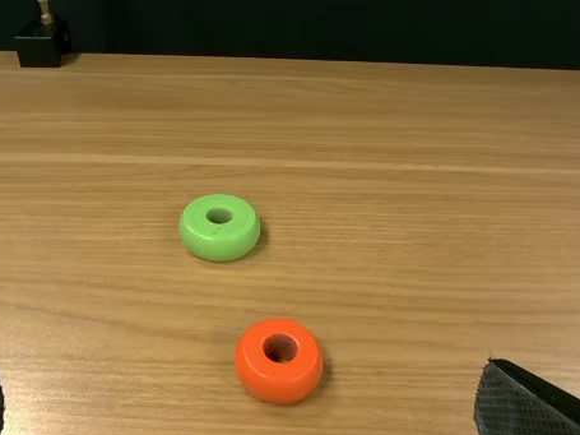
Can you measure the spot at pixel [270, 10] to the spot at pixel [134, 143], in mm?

349 millimetres

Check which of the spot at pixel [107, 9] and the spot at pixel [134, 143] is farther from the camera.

The spot at pixel [107, 9]

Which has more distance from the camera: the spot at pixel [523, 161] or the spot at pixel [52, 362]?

The spot at pixel [523, 161]

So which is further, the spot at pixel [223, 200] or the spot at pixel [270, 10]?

The spot at pixel [270, 10]

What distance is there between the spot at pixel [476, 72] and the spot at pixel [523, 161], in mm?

199 millimetres

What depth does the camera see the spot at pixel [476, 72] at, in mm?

604 millimetres

